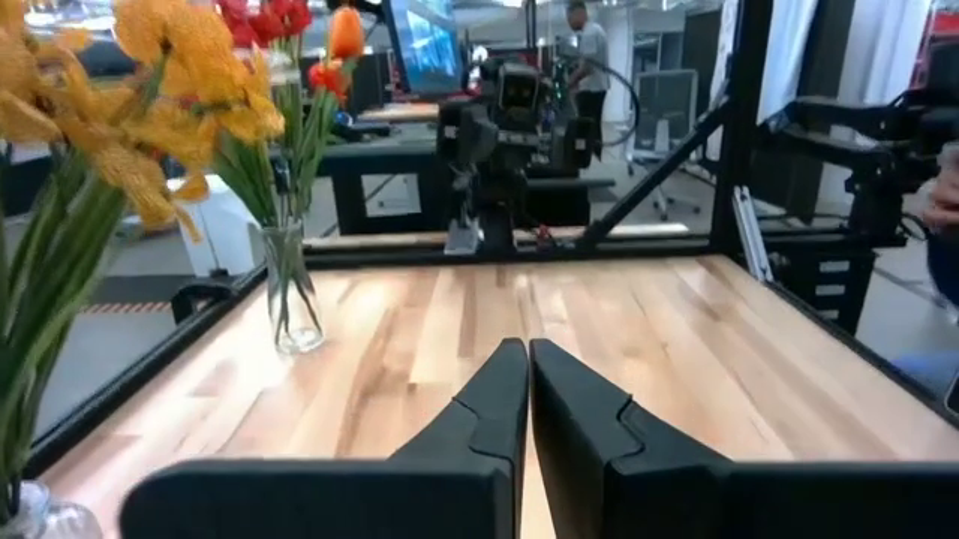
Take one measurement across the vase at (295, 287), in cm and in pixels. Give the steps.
Real span ≈ 4.7 cm
Endpoints: (268, 293), (312, 284)
Span in the image = √((312 − 268)² + (293 − 284)²) = 45 px
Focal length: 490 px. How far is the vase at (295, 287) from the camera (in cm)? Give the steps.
Depth = focal length × real span / span in the image = 490 × 4.7 / 45 = 51.2 cm
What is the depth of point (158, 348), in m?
0.53
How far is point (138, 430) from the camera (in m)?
0.42
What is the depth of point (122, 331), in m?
2.45
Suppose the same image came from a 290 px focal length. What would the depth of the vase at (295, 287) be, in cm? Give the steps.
Depth = focal length × real span / span in the image = 290 × 4.7 / 45 = 30.3 cm
